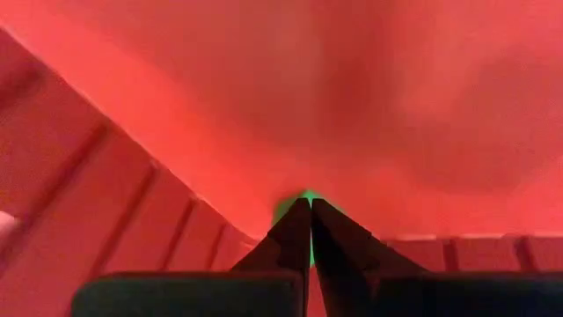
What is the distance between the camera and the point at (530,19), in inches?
2.9 in

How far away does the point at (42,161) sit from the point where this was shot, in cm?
9.8 cm

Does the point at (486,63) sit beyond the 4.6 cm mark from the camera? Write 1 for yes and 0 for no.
1

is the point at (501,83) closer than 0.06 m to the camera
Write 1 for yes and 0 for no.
0

